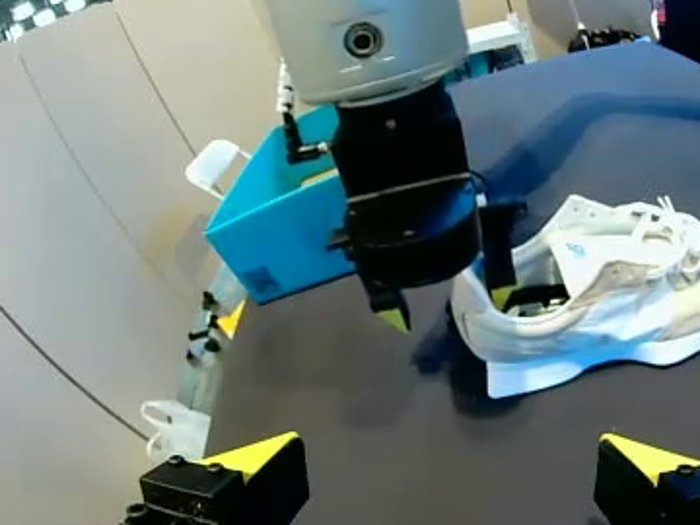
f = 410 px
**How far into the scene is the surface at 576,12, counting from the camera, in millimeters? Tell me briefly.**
The distance from the camera to the surface at 576,12 is 1621 millimeters.

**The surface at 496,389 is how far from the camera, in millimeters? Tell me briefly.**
The depth of the surface at 496,389 is 313 millimeters.

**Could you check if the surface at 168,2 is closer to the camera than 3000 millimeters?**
yes

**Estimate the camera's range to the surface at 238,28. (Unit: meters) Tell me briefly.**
From where the picture was taken, the surface at 238,28 is about 2.328 meters away.

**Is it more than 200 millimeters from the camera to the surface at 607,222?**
yes

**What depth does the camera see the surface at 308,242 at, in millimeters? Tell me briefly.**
The surface at 308,242 is at a depth of 522 millimeters.

